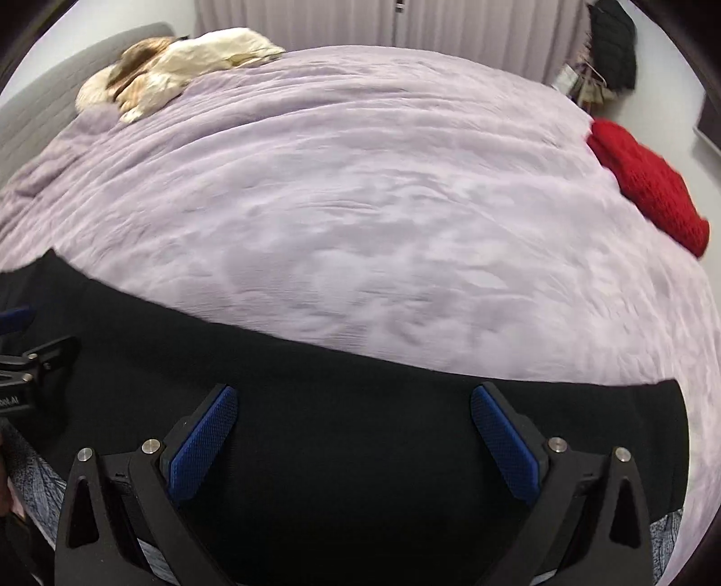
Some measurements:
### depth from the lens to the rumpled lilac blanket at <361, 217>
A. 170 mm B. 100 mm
A. 170 mm

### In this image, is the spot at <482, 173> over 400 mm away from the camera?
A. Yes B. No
B. No

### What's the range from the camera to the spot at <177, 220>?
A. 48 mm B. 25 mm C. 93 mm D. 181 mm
D. 181 mm

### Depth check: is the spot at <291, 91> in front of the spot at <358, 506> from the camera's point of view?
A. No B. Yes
A. No

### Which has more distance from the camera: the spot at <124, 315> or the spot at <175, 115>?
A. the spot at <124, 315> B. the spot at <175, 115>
B. the spot at <175, 115>

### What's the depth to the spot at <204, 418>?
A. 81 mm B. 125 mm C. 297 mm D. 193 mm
A. 81 mm

